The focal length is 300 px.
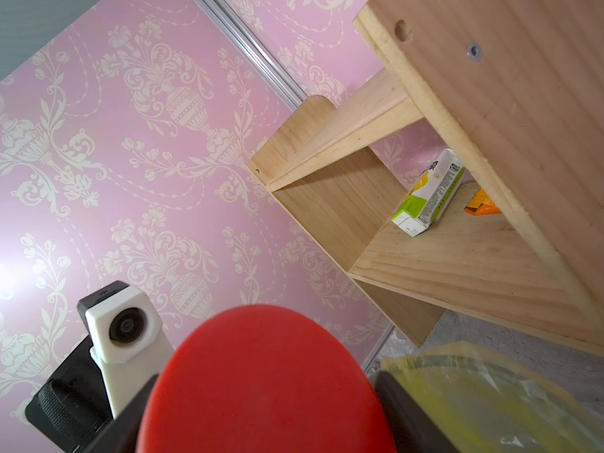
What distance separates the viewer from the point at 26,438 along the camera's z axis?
1.700ft

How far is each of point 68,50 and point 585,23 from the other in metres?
0.777

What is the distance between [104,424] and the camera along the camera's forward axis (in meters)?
0.210

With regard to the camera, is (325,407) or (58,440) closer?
(325,407)

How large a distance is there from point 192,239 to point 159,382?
0.610m

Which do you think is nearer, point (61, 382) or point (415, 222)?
point (61, 382)

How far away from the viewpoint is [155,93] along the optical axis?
0.614 metres

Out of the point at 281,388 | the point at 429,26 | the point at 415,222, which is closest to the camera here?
the point at 281,388

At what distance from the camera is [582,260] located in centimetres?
19.7

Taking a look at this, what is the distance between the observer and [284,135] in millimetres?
538

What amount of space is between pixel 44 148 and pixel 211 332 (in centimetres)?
69.5

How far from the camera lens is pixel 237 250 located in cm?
67.6

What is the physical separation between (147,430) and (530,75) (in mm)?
239

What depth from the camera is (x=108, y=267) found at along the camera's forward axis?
0.576 m

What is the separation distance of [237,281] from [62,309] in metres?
0.356

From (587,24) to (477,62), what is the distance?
91mm

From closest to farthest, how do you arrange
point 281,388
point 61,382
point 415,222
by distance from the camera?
point 281,388
point 61,382
point 415,222

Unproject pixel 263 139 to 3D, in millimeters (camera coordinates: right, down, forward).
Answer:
(-95, -197, 705)

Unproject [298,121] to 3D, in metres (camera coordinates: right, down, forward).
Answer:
(-0.010, -0.181, 0.547)

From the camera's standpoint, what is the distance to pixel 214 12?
646mm

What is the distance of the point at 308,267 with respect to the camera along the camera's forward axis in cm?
74.0

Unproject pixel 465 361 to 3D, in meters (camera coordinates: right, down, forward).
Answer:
(0.114, 0.089, 0.227)
